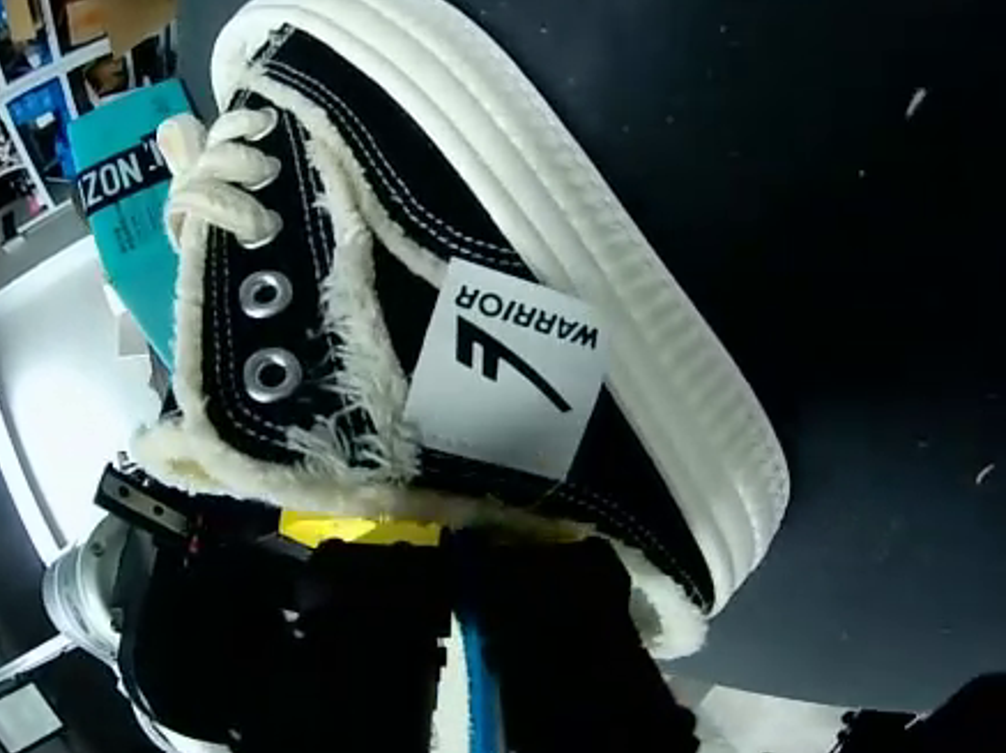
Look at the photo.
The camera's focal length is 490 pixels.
Operator: Splitting the image down the middle, would the left piece hold more or less of the teal box located at <116, 155> than the right piece?
Robot: More.
Operator: Ranking the objects by how close they appear to the image's bottom edge, closest first, does the shoe located at <383, 155> rank above the white tag located at <509, 369>?
Robot: No.
Operator: Looking at a transparency of this image from the side where it reads correctly, is the teal box located at <116, 155> to the right or left?
Robot: Left.
